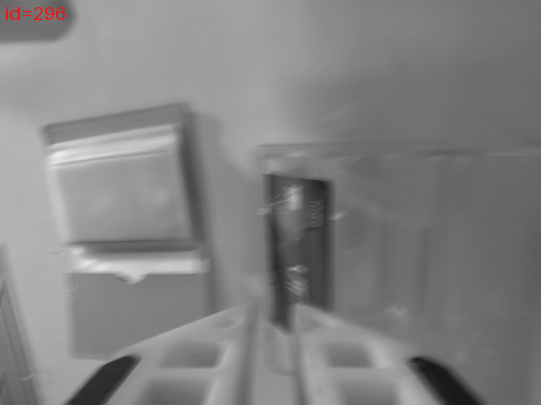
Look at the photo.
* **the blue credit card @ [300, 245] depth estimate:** 15.3 centimetres
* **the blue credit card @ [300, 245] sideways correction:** right 1.3 centimetres
